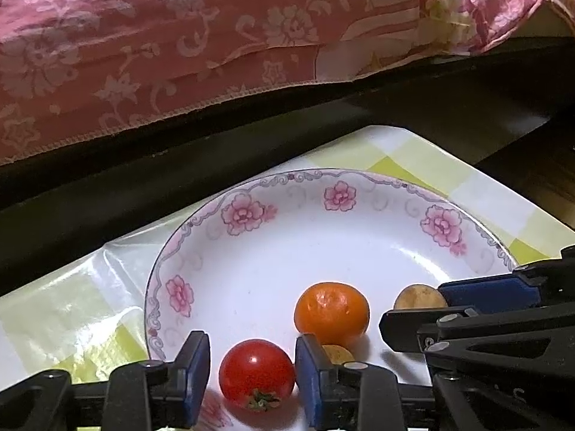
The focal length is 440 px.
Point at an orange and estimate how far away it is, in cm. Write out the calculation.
Location: (331, 311)
Edge pixels: (294, 309), (369, 318)
Size in the image = sqrt((369 - 294)**2 + (318 - 309)**2) = 76 px
Real size ~ 3.3 cm
Distance = focal length * real size / size in the image = 440 * 3.3 / 76 = 19.1 cm
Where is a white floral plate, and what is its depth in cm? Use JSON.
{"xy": [231, 273], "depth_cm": 22.8}
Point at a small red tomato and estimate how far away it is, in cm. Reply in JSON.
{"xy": [257, 376], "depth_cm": 15.9}
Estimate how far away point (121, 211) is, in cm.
25.3
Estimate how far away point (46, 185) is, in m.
0.219
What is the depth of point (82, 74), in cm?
21.1
